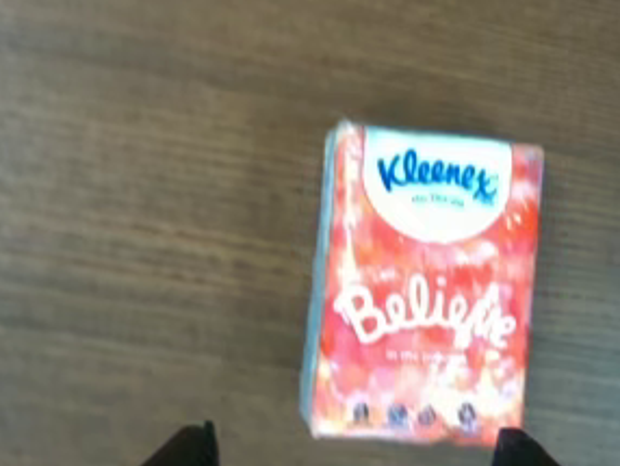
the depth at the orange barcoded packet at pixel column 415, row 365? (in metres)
Somewhere near 0.159 metres.
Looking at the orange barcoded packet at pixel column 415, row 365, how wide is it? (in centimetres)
The orange barcoded packet at pixel column 415, row 365: about 5.0 centimetres.
